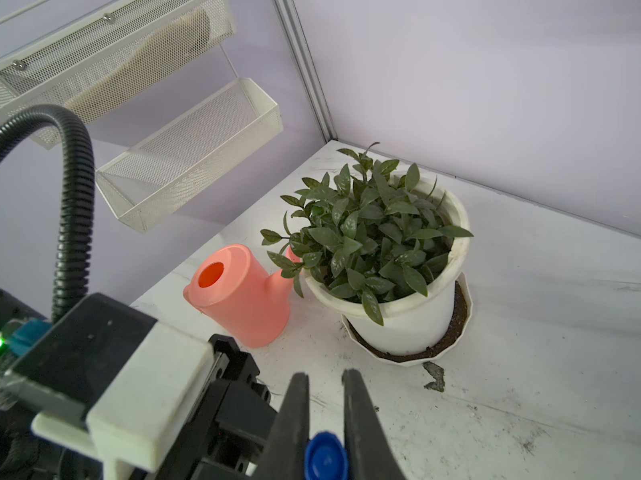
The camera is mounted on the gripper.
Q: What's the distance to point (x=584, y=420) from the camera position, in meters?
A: The camera is 0.239 m from point (x=584, y=420).
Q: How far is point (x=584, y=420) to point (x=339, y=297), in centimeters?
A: Somewhere around 23.9 cm.
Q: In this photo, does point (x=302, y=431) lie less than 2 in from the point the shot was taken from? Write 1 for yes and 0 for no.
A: 0
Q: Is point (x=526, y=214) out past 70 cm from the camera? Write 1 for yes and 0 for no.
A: 0
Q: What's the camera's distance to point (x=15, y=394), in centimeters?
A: 7.4 cm or so.
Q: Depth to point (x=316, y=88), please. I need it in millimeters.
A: Somewhere near 670 mm.
